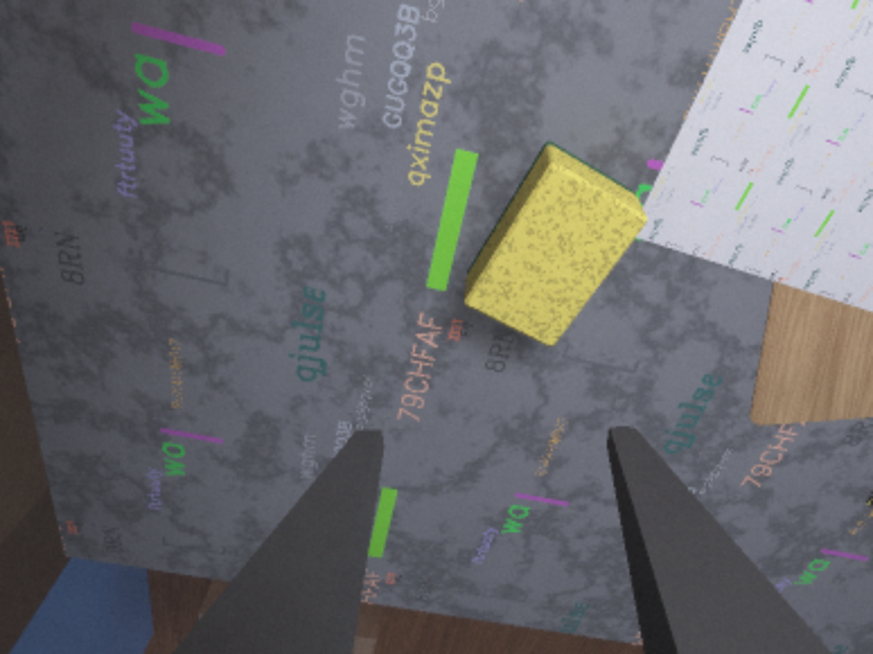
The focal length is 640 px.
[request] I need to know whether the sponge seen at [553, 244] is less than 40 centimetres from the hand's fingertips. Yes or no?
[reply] yes
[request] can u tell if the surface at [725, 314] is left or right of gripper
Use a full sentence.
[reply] Horizontally, the surface at [725, 314] is offset from the gripper to the right.
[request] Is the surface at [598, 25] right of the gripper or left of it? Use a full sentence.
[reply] With the gripper as reference, the surface at [598, 25] sits to the right.
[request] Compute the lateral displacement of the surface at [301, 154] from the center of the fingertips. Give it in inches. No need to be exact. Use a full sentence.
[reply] The TCP must translate sideways to align with the surface at [301, 154], by 4 inches left.
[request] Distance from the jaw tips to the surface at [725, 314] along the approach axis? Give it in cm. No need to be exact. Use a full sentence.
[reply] Ignoring sideways offset, the surface at [725, 314] is ahead of the fingertips along the gripper's axis by 24 centimetres.
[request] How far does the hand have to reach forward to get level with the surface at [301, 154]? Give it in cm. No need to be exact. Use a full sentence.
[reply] The remaining forward travel before the fingers are even with the surface at [301, 154] is 24 centimetres.
